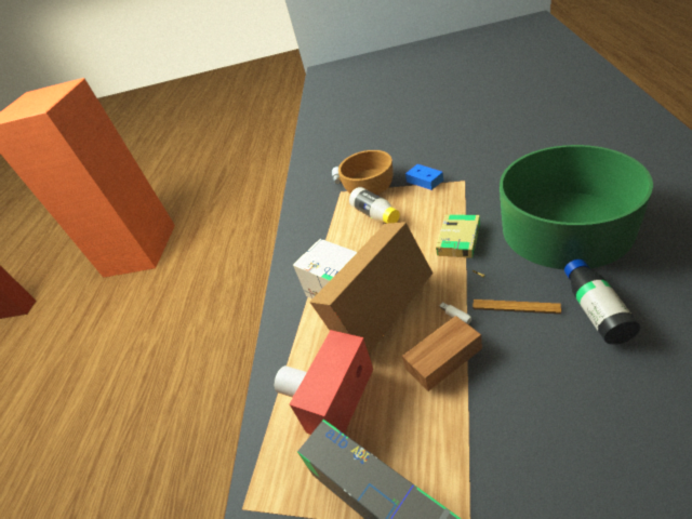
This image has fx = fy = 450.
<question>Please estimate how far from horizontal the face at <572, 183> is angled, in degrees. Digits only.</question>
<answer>86</answer>
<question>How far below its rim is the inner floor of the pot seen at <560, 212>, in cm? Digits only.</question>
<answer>8.7</answer>
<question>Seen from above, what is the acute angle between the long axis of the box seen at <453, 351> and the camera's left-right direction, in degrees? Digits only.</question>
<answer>34</answer>
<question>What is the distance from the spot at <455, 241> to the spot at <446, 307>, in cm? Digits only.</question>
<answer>13.2</answer>
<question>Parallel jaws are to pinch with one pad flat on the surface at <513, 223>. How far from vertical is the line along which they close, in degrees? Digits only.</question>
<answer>87</answer>
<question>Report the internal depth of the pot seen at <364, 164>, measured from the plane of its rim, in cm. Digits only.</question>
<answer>4.0</answer>
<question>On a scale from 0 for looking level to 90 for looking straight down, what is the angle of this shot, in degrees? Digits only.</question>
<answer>41</answer>
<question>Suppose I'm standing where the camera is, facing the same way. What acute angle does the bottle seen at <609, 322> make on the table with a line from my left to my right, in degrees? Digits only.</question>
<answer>84</answer>
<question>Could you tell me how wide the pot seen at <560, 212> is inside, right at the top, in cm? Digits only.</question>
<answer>19.4</answer>
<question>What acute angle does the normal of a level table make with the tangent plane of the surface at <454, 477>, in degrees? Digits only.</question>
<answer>90</answer>
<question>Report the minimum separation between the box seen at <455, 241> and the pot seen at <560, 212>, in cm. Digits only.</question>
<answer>3.6</answer>
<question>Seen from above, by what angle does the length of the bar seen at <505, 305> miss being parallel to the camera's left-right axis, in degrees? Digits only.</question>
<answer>15</answer>
